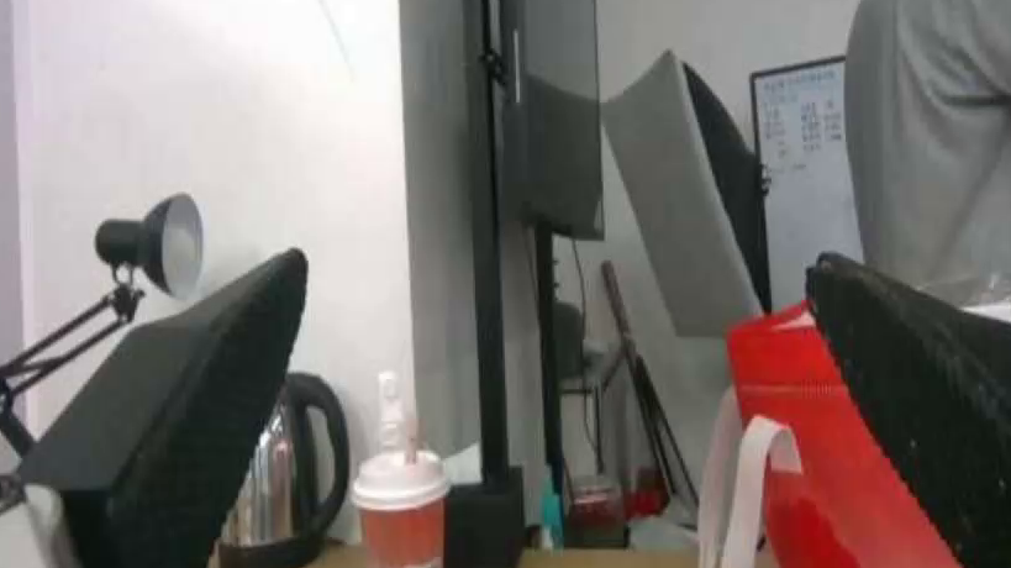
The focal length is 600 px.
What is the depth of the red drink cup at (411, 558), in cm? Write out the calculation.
Physical span ≈ 6.6 cm
Edges: (367, 558), (442, 558)
Span in the image = 442 − 367 = 75 px
Depth = focal length × physical span / span in the image = 600 × 6.6 / 75 = 52.8 cm
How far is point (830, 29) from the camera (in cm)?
276.9
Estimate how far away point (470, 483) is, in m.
0.88
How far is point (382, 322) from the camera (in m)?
1.00
